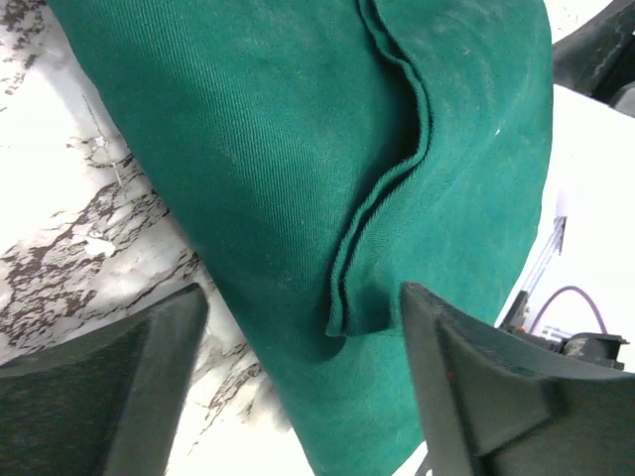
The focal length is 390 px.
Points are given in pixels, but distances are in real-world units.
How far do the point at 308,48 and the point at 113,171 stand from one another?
0.232ft

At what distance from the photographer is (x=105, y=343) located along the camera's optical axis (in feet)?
0.280

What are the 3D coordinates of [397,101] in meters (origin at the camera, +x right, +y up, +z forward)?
(0.026, 0.048, 0.131)

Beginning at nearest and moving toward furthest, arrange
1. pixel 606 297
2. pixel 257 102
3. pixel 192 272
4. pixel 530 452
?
pixel 530 452 < pixel 257 102 < pixel 192 272 < pixel 606 297

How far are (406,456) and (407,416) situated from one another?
0.030 metres

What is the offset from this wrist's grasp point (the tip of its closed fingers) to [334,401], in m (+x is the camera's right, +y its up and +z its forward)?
(0.013, -0.044, 0.005)

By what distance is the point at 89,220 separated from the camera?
0.389ft

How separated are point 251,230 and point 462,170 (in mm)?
105

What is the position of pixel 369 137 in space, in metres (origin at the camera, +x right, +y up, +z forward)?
(0.015, 0.033, 0.121)

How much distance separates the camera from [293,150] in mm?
105

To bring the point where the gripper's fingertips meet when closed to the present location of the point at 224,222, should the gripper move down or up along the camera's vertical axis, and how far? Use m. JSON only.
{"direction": "up", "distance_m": 0.024}

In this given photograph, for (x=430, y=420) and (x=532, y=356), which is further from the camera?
(x=430, y=420)

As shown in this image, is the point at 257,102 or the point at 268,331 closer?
the point at 257,102

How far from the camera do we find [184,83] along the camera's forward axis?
0.093m

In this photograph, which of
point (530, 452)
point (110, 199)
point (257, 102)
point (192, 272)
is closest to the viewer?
point (530, 452)

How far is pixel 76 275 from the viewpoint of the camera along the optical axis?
0.119 meters

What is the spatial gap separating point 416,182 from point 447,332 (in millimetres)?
52

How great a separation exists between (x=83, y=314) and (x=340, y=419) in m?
0.105

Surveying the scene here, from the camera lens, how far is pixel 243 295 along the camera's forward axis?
0.432 ft

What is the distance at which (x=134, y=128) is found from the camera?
10.3 centimetres

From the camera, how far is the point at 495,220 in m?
0.231

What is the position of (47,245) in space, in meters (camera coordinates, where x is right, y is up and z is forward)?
(-0.079, -0.001, 0.111)

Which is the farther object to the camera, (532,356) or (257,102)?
(257,102)

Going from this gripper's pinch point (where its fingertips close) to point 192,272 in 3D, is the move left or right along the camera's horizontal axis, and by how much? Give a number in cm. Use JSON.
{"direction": "left", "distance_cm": 4.3}

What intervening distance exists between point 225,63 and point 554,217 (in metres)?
0.723

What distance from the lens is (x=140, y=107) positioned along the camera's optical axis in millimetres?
98

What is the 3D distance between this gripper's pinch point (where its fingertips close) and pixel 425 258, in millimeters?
59
